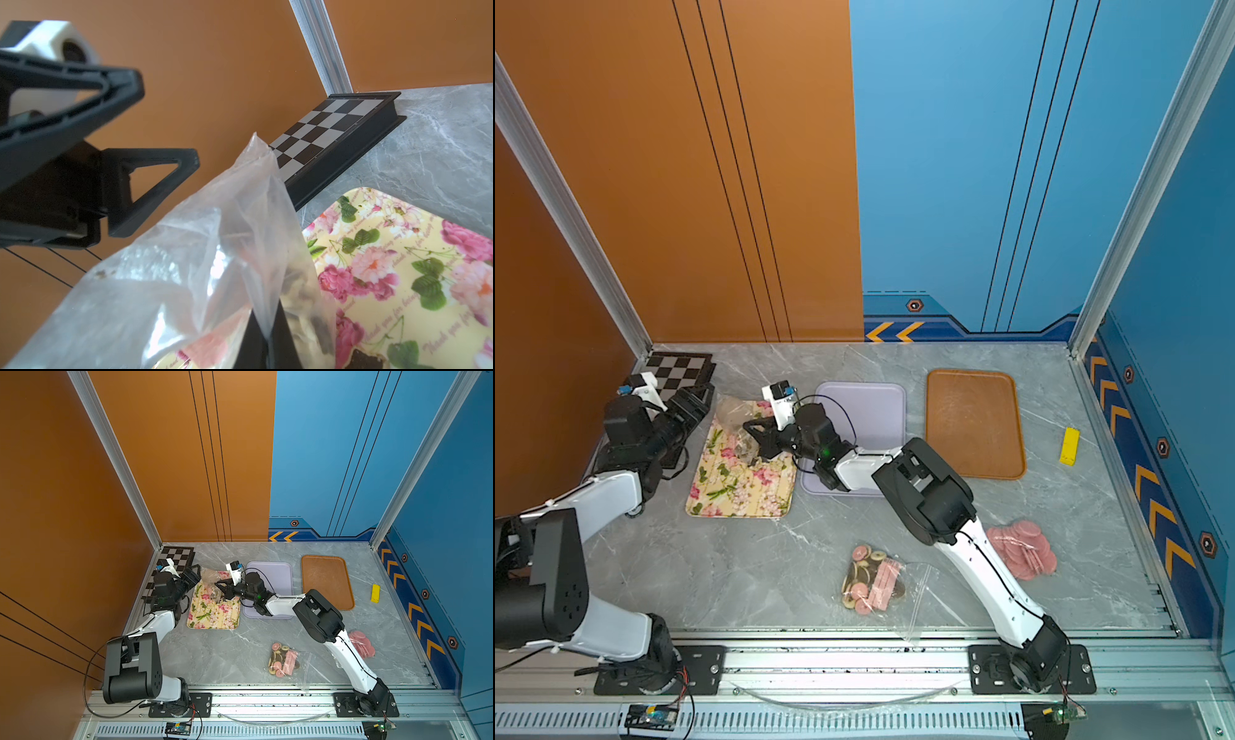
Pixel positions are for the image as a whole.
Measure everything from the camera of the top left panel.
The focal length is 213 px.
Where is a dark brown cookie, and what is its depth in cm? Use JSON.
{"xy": [362, 364], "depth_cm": 13.1}
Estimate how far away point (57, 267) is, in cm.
40.2
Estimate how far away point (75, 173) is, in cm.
14.4
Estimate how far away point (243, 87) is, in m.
0.444
